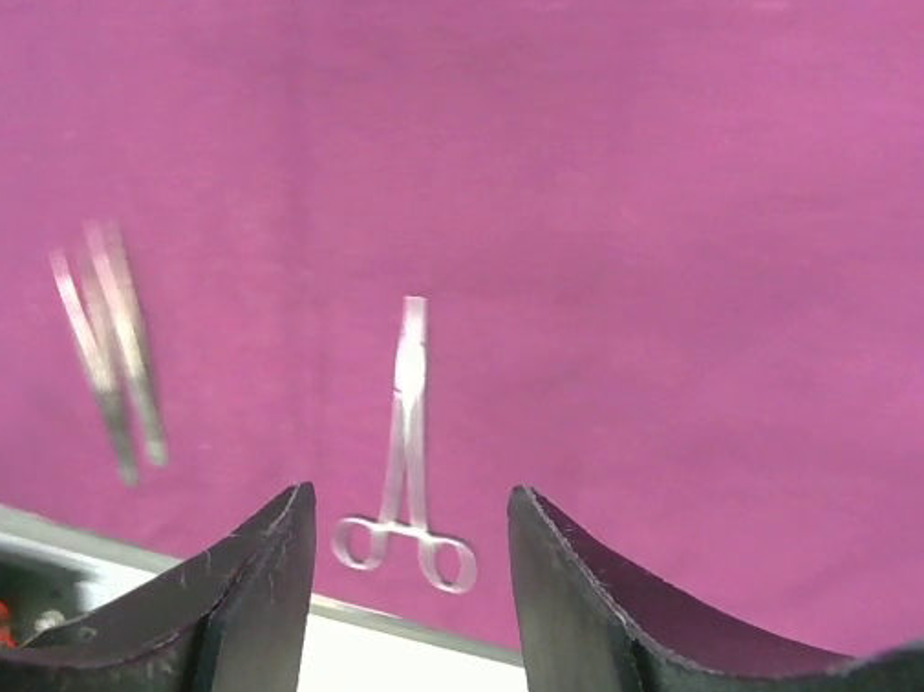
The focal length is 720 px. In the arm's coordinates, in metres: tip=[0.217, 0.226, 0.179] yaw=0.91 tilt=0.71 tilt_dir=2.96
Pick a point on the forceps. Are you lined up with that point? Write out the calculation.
Forceps: at (407, 462)
Where the gripper would land if lowered vertically: (562, 365)
Offset right in the image ≈ -0.070 m
Offset up in the image ≈ -0.052 m
Image right, in the arm's axes = (cos(yaw), sin(yaw)) = (cos(0.91), sin(0.91)) = (0.614, 0.790)
Image up, in the arm's axes = (-sin(yaw), cos(yaw)) = (-0.790, 0.614)
Move = offset right × image right + offset up × image up = -0.070 × (0.614, 0.790) + (-0.052) × (-0.790, 0.614) = (-0.002, -0.087) m
Target = tip + move = (0.217, 0.226) + (-0.002, -0.087) = (0.215, 0.139) m
Distance to move = √((-0.002)² + (-0.087)²) = 0.087 m
Lined up (within 0.02 m)? 0.087 ≥ 0.02, so no
